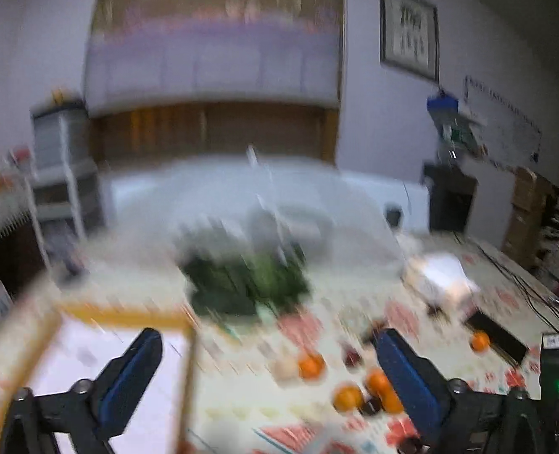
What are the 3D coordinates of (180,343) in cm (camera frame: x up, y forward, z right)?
(-15.7, 30.9, -13.6)

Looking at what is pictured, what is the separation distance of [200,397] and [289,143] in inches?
59.59

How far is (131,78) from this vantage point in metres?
1.136

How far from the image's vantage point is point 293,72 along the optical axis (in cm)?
128.9

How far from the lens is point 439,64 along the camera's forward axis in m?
1.328

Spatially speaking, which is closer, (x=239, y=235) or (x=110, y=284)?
(x=110, y=284)

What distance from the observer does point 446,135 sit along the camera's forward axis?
138.4 centimetres

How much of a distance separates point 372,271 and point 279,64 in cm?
128.2

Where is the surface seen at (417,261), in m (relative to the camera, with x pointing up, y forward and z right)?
(-0.065, 0.484, 0.291)

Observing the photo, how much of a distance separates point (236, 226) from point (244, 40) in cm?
122.0

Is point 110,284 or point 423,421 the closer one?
point 423,421

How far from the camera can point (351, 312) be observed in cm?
41.3

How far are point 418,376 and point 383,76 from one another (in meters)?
1.742

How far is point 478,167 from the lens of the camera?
1.684 metres

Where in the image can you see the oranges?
[382, 384]

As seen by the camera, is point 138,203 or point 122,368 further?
point 138,203

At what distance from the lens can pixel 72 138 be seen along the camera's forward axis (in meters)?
1.040

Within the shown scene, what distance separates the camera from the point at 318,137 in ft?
5.153
